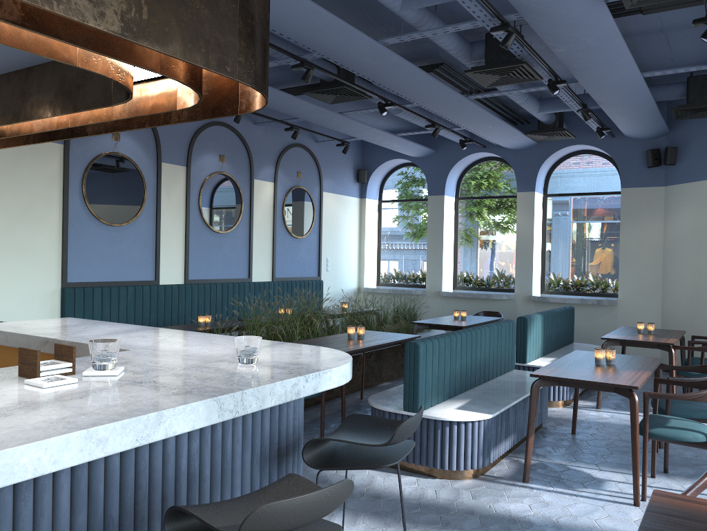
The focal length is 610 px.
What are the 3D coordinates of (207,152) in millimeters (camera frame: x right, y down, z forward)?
(-1982, -1532, 8311)

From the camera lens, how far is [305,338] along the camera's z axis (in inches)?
272

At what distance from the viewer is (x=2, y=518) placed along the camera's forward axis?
5.07ft

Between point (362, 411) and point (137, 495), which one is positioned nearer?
point (137, 495)

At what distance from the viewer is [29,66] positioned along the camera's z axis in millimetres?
3133

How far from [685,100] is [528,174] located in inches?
95.7

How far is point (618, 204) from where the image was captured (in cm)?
973

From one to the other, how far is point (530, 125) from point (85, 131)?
314 inches

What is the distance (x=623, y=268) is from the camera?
9.23 meters

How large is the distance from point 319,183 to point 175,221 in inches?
129

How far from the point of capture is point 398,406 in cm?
449

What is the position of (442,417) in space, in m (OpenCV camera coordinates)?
(0.61, 1.04, 4.22)

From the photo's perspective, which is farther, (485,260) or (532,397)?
(485,260)

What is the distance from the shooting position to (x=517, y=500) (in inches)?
155

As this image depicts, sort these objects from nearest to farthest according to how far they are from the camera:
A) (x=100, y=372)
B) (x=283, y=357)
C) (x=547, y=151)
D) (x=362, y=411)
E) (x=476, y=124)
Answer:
(x=100, y=372) < (x=283, y=357) < (x=362, y=411) < (x=476, y=124) < (x=547, y=151)

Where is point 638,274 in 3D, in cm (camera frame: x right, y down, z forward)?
(425, 13, 912)

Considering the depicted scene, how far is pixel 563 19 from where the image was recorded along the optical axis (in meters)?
4.66

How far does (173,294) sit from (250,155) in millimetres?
2465

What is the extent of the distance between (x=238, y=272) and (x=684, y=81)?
650cm

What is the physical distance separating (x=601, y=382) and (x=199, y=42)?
10.7ft

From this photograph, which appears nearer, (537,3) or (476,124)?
(537,3)

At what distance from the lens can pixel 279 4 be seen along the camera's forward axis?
4.54m

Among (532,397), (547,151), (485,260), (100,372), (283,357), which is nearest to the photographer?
(100,372)
